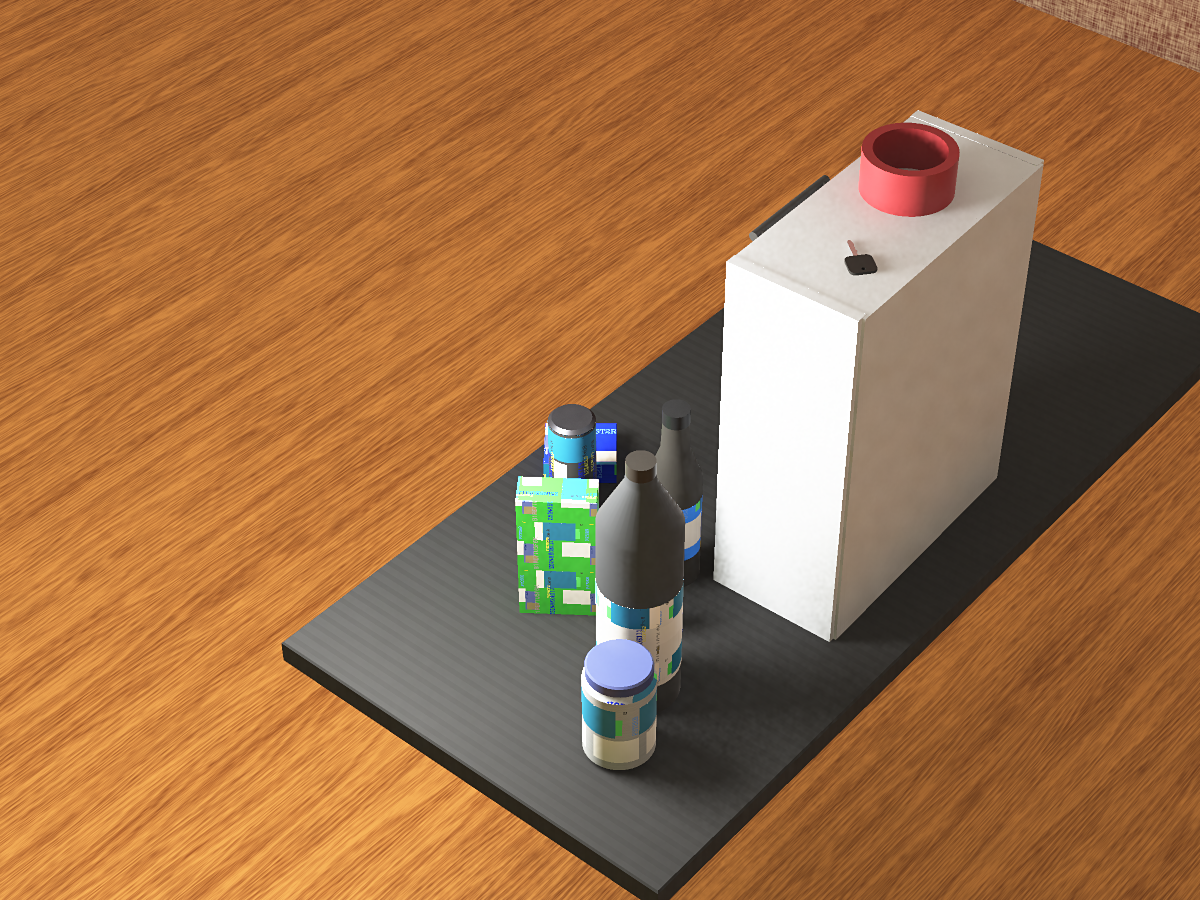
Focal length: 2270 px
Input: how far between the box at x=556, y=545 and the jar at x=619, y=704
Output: 0.2 meters
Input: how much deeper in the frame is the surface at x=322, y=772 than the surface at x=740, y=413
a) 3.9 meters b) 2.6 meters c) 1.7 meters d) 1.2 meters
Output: d) 1.2 meters
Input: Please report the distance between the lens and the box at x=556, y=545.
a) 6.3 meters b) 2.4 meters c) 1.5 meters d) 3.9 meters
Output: b) 2.4 meters
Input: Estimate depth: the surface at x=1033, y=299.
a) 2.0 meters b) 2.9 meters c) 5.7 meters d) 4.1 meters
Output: b) 2.9 meters
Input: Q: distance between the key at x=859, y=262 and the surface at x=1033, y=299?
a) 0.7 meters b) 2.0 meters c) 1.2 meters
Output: a) 0.7 meters
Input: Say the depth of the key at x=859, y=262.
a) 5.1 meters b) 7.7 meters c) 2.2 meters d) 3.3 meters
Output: c) 2.2 meters
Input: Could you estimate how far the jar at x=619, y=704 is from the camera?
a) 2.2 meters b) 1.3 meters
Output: a) 2.2 meters
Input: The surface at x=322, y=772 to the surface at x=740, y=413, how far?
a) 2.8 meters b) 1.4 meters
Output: b) 1.4 meters
